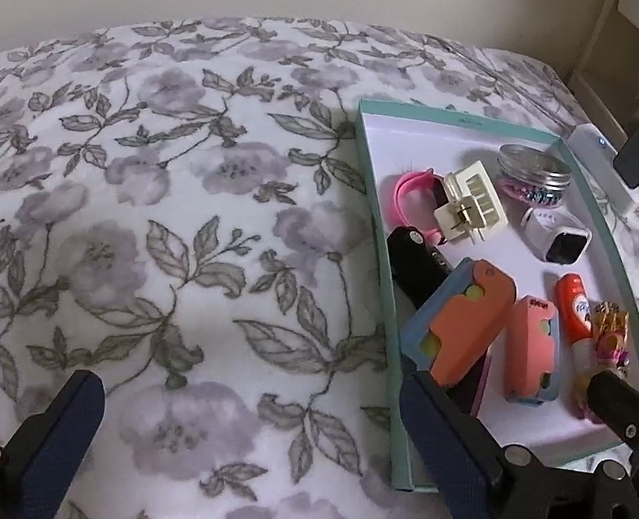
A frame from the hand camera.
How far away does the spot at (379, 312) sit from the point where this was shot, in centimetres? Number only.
24.6
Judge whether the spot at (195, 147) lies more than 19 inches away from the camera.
No
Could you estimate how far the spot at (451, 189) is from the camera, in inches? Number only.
10.0
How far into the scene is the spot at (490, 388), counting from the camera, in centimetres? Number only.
22.5
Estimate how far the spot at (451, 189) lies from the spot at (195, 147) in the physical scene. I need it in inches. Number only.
8.0
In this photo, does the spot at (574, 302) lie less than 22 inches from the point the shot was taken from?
Yes
